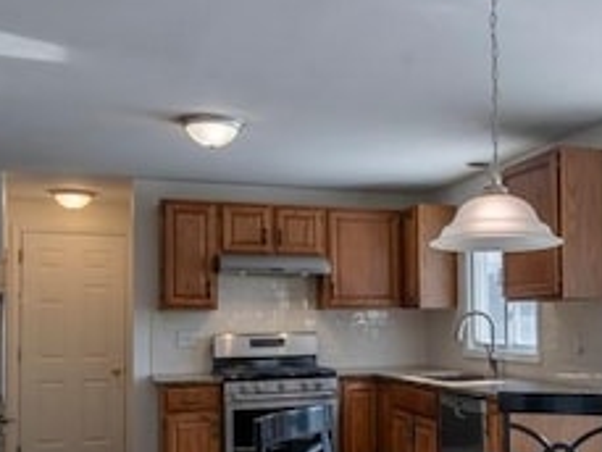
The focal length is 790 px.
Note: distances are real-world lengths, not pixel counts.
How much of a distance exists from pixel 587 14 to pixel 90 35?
1.83m

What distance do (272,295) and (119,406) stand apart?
203cm

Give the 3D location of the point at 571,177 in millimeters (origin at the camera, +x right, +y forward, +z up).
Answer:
(1404, 3950, 252)

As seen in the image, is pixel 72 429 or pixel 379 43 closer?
pixel 379 43

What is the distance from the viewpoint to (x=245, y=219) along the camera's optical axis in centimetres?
590

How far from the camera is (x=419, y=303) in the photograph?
587 centimetres

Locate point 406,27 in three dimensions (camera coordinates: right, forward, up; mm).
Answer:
(403, 2973, 716)

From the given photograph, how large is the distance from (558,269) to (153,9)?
2265 mm

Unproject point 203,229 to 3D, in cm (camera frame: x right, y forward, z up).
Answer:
(-65, 584, -5)

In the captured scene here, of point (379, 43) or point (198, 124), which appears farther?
point (198, 124)

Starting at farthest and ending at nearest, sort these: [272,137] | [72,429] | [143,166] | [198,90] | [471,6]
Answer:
1. [72,429]
2. [143,166]
3. [272,137]
4. [198,90]
5. [471,6]

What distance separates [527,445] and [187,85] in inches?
98.5

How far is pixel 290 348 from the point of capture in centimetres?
605

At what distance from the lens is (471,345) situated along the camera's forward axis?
5.68 metres

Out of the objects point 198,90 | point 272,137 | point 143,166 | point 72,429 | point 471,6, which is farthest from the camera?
point 72,429

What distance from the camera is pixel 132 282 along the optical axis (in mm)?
6013

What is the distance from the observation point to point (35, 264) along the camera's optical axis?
7231 mm

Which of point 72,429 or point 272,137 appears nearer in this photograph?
point 272,137

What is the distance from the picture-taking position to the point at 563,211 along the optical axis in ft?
12.8

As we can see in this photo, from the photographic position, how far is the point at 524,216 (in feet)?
8.18

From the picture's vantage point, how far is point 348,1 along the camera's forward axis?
278cm

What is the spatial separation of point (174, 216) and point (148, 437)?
1598 millimetres

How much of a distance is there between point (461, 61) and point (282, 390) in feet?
9.57
